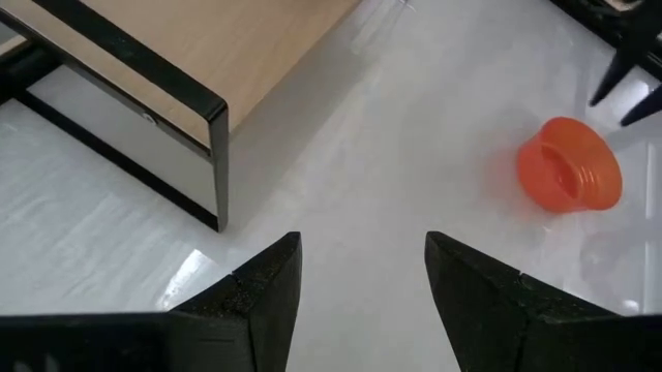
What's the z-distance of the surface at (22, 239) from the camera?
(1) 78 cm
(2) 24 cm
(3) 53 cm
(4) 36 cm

2

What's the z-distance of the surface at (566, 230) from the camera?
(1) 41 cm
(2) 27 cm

1

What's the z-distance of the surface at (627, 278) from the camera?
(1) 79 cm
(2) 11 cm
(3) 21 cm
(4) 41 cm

4

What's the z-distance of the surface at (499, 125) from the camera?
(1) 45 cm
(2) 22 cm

1

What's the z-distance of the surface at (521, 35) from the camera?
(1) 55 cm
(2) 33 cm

1

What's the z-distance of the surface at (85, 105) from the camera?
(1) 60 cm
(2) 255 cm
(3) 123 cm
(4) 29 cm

4

